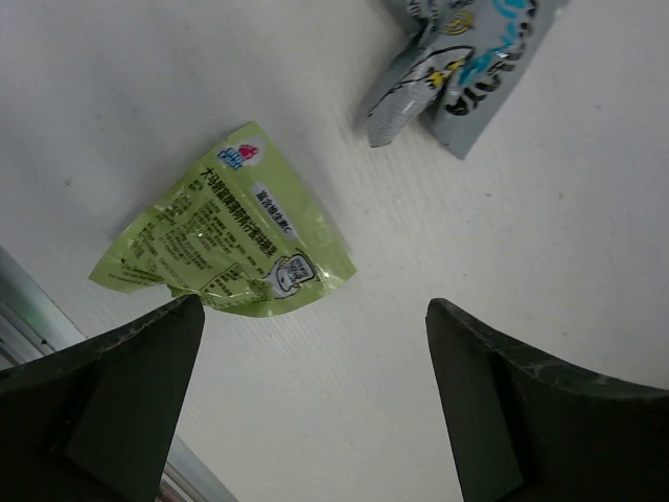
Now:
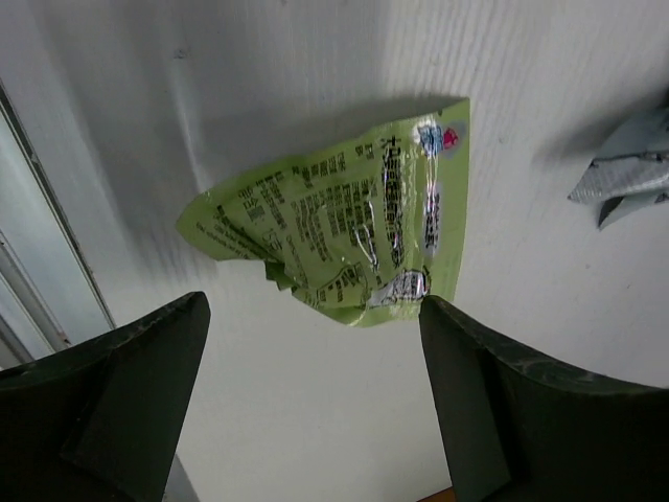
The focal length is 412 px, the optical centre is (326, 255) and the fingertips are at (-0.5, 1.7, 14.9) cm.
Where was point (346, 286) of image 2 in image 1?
[227, 281]
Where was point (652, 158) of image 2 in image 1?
[398, 88]
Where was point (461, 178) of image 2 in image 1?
[282, 173]
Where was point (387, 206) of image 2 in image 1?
[235, 215]
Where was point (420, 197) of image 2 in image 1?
[251, 198]
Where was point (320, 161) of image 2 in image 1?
[170, 205]
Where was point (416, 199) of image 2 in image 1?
[250, 201]
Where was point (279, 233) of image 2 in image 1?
[154, 259]
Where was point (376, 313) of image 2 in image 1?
[288, 302]
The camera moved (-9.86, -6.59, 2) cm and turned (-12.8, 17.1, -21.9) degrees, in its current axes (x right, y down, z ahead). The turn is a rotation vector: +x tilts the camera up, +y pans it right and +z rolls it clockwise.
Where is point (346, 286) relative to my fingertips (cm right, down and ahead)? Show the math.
Same point in image 1: (227, 281)
Lens distortion: small
With the camera's turn undone = (227, 281) rotated by (12.8, -17.1, 21.9) degrees = (97, 116)
Shift in x = 97 − 346 = -249 px
Pixels from centre = 97 − 326 = -229 px
Depth = (focal length × move right − pixels from centre × move ahead) / shift = (412 × (-9.86) − (-229) × 2) / (-249) = (-4062.32 − (-458)) / (-249) = -3604.32 / (-249) = 14.5 cm
Right of the camera = (x − centre x) × depth / focal length = (346 − 326) × 14.5 / 412 = 0.7 cm
Down from the camera = (y − centre y) × depth / focal length = (286 − 255) × 14.5 / 412 = 1.1 cm
Offset = (right, down, depth) − fingertips = (0.7, 1.1, 14.5) − (-0.5, 1.7, 14.9) = (1.2, -0.6, -0.4) cm
Between the fingers? yes
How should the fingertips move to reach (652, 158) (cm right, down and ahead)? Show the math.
Same point in image 1: (398, 88)
Lens distortion: small
With the camera's turn undone = (398, 88) rotated by (12.8, -17.1, 21.9) degrees = (358, -2)
Shift in x = 358 − 652 = -294 px
Pixels from centre = 358 − 326 = 32 px
Depth = (focal length × move right − pixels from centre × move ahead) / shift = (412 × (-9.86) − 32 × 2) / (-294) = (-4062.32 − 64) / (-294) = -4126.32 / (-294) = 14.0 cm
Right of the camera ≈ 11.3 cm
Down from the camera ≈ -3.3 cm
Offset = (right, down, depth) − fingertips = (11.3, -3.3, 14.0) − (-0.5, 1.7, 14.9) = (11.8, -5.0, -0.9) cm
Between the fingers? no
